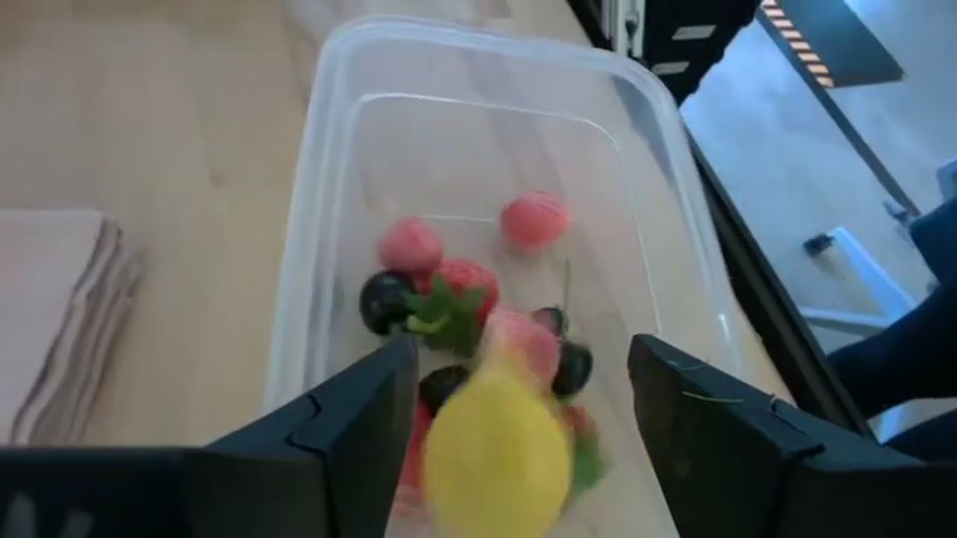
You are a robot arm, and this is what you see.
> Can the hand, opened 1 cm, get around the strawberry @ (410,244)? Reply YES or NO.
NO
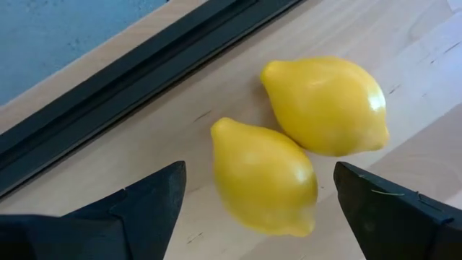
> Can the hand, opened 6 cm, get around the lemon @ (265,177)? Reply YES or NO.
YES
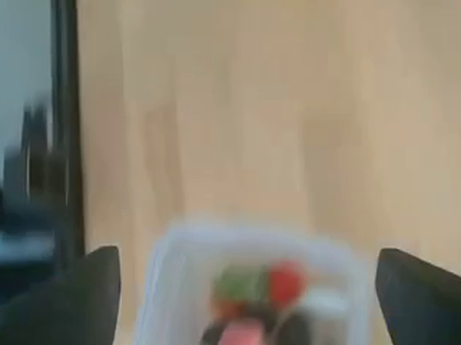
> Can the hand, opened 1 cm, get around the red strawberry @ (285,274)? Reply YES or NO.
NO
